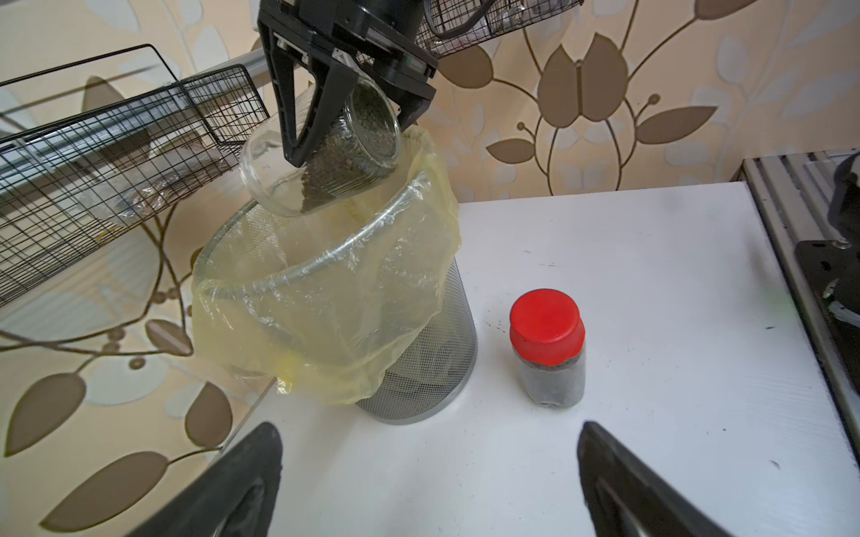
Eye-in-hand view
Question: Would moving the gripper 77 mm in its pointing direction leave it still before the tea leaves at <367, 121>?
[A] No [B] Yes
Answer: [B] Yes

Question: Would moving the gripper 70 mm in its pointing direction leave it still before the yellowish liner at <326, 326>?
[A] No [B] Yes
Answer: [B] Yes

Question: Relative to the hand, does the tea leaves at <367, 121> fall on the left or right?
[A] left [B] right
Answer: [A] left

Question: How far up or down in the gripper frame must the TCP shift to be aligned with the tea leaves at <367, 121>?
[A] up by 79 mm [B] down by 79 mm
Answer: [A] up by 79 mm

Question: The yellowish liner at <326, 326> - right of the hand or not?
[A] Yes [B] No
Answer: [B] No

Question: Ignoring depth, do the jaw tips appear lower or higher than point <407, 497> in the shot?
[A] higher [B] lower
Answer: [A] higher

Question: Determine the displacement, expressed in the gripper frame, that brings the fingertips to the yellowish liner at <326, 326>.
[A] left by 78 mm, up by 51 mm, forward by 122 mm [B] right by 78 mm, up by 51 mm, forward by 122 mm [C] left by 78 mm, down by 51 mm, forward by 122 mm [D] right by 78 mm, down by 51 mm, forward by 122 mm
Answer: [C] left by 78 mm, down by 51 mm, forward by 122 mm

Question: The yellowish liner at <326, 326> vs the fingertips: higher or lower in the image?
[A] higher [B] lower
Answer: [A] higher

